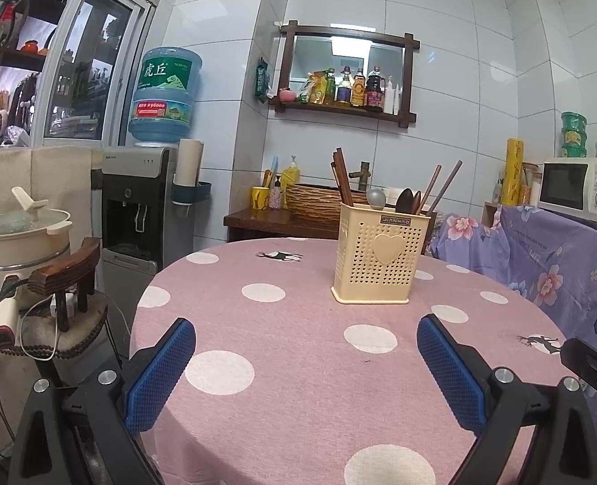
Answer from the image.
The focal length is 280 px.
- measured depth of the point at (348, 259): 41.6 centimetres
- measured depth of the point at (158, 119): 84.2 centimetres
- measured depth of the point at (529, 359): 26.3 centimetres
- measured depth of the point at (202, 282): 44.6 centimetres
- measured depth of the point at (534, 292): 73.9 centimetres
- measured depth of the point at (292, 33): 122.2 centimetres
